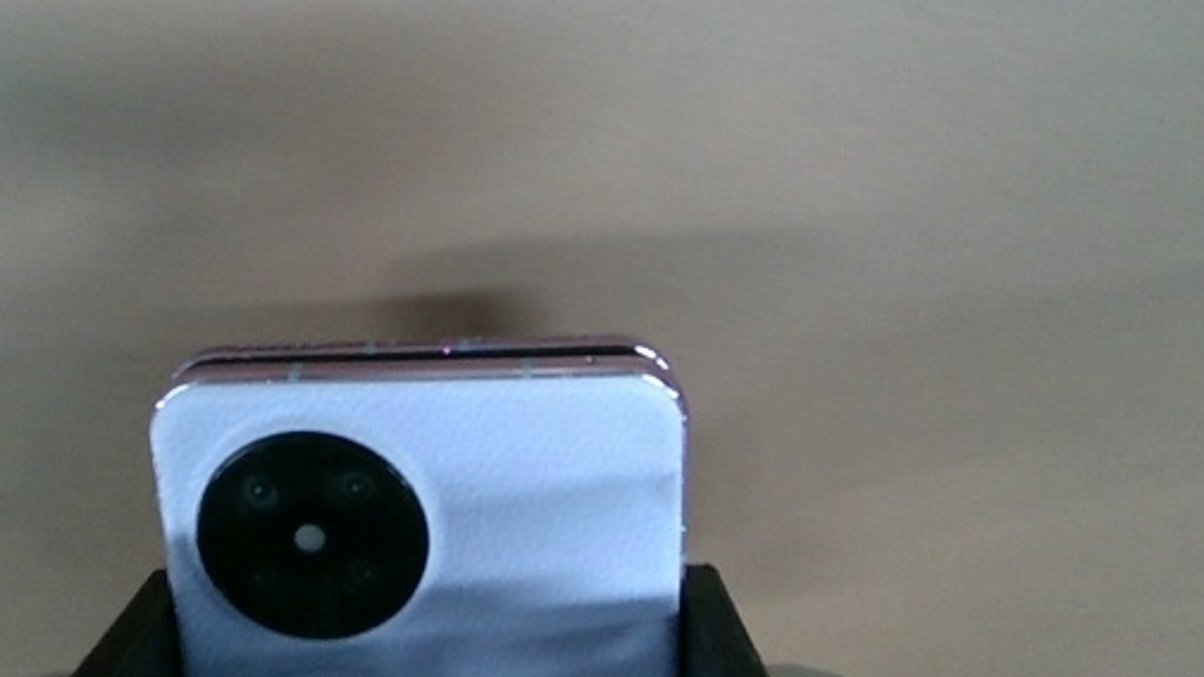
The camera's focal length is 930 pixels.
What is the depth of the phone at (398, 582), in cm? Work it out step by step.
True size ≈ 7.2 cm
Opposite edges: (170, 582), (678, 582)
Size in the image = 678 − 170 = 508 px
Distance from the camera = focal length × true size / size in the image = 930 × 7.2 / 508 = 13.2 cm
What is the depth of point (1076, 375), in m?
0.192
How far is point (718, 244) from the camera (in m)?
0.178
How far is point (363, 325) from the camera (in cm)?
17.9
